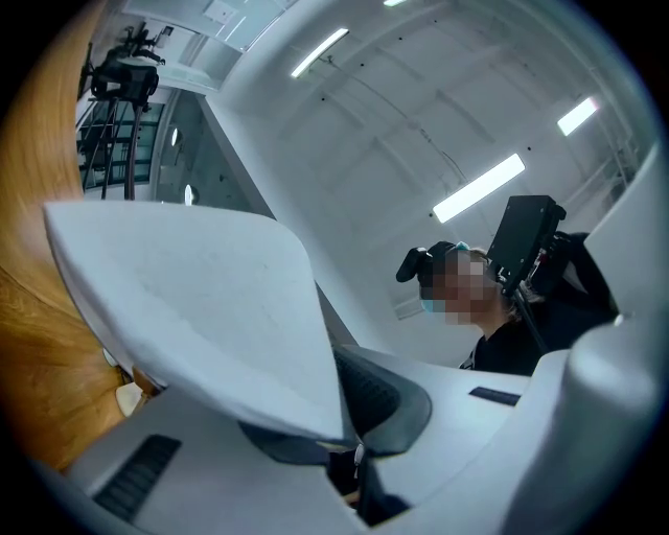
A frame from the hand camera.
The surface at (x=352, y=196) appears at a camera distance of 250.9 centimetres.
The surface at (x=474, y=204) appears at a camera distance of 114.7 centimetres.
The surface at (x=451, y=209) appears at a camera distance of 126.4 centimetres.
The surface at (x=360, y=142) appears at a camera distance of 218.7 centimetres.
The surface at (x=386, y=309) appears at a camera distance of 233.6 centimetres.
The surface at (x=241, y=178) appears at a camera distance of 151.9 centimetres.
